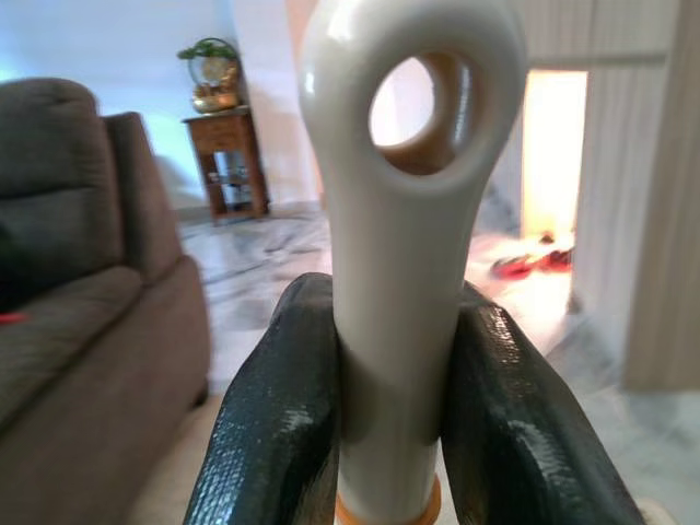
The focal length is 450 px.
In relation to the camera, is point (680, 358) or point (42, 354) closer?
point (42, 354)

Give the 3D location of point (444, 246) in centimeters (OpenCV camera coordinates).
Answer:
(1.3, -0.2, 6.2)

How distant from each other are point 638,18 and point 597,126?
28.2 cm

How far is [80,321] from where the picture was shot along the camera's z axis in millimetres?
830

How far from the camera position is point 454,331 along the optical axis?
2.81 inches

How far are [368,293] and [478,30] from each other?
0.048 meters

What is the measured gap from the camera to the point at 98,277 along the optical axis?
901 mm

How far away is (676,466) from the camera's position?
0.921 meters

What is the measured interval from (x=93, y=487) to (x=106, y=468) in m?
0.035

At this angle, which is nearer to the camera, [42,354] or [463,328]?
[463,328]

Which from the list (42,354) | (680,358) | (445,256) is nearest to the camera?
(445,256)

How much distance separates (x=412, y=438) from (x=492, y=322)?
24 millimetres

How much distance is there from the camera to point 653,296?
3.335ft

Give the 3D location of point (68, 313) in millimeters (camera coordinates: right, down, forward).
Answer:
(-528, 97, 829)

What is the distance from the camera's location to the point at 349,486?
91 mm

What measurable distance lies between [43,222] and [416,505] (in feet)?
3.246

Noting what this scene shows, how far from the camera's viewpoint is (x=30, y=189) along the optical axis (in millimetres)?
856

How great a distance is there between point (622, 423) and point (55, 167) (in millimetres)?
1351

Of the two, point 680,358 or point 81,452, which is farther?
point 680,358

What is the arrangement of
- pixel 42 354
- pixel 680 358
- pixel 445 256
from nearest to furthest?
pixel 445 256 → pixel 42 354 → pixel 680 358

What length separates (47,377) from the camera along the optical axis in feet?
2.636

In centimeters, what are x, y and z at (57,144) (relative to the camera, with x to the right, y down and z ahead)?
(-56.3, -22.2, 85.1)

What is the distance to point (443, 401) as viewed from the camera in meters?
0.075
